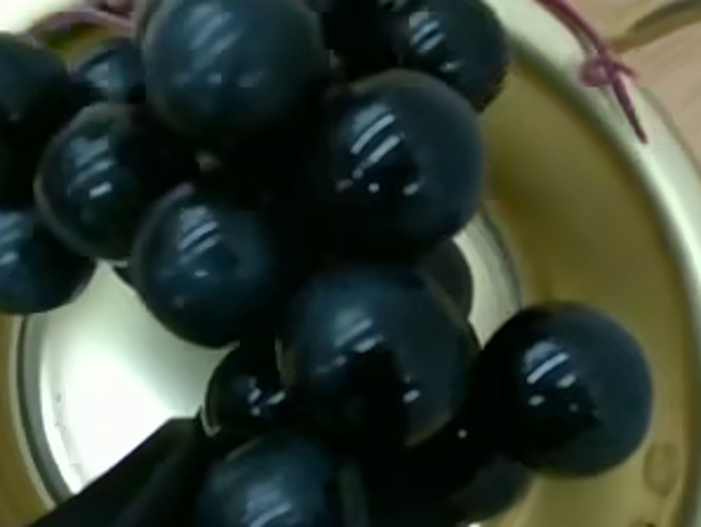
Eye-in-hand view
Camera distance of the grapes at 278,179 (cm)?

10.6 centimeters

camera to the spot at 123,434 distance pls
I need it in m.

0.218 meters

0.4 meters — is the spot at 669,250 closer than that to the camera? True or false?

true

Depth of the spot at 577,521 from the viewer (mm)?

176 millimeters

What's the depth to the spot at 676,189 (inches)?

6.1 inches

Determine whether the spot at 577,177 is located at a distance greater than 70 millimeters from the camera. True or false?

true

